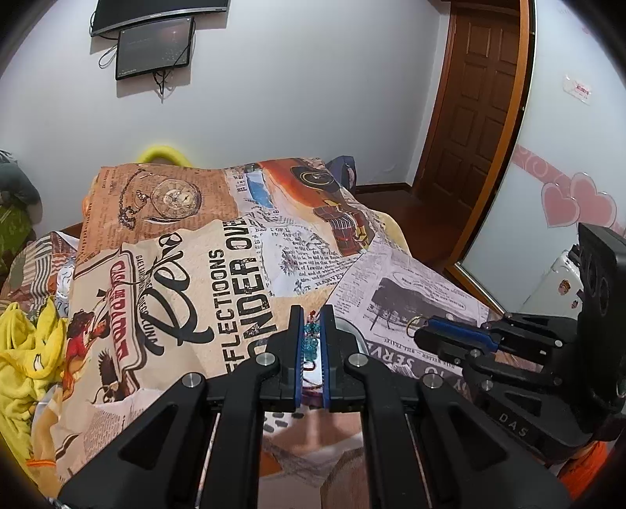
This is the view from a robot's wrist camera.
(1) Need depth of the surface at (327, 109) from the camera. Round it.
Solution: The camera is 136 centimeters from the surface at (327, 109).
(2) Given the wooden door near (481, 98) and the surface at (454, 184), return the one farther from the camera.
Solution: The surface at (454, 184), by depth.
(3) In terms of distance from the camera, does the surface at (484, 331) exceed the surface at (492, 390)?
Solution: yes
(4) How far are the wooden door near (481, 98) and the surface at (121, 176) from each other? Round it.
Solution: Around 215 centimeters.
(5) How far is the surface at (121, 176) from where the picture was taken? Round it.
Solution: Around 44 centimeters.
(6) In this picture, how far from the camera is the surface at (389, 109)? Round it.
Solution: Depth: 157 centimeters.
